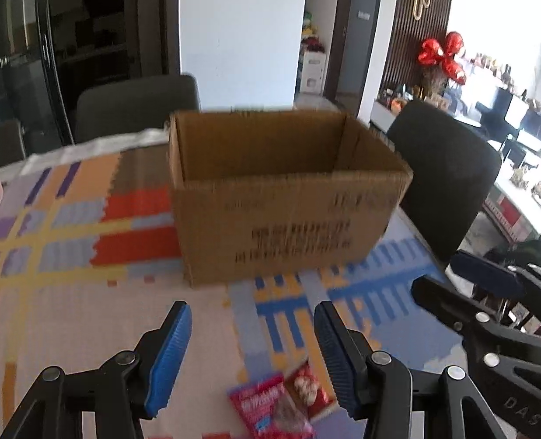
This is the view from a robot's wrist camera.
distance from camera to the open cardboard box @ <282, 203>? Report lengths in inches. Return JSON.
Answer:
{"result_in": 9.0}
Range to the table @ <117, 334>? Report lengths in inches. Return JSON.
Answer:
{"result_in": 9.4}
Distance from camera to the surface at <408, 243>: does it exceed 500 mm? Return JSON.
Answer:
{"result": false}
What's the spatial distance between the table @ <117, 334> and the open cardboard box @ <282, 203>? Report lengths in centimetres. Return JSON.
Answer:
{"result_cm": 22.3}
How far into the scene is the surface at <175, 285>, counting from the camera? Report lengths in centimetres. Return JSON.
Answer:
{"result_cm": 29.7}
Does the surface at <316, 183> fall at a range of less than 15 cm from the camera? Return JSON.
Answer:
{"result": false}
